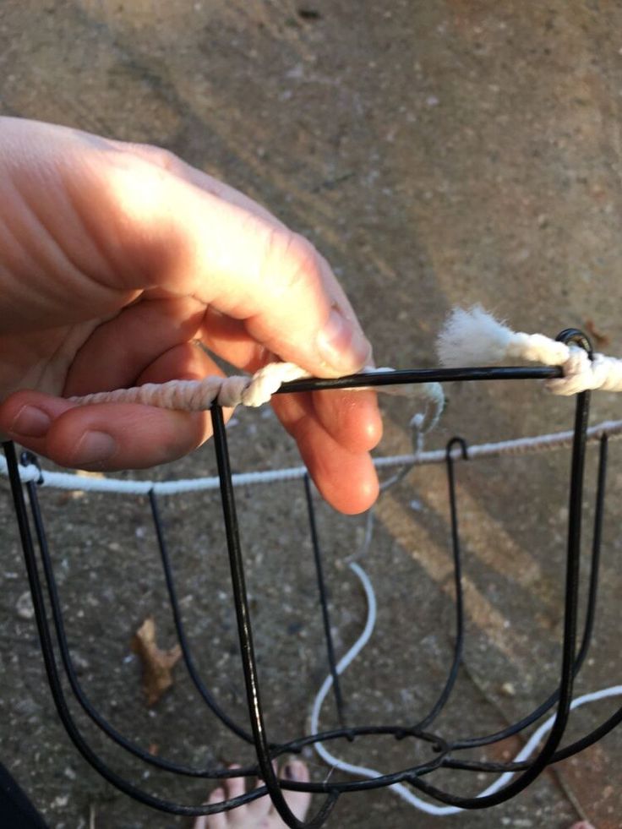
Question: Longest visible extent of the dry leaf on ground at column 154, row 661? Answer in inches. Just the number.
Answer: 2.8

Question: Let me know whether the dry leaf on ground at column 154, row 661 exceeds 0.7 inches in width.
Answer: yes

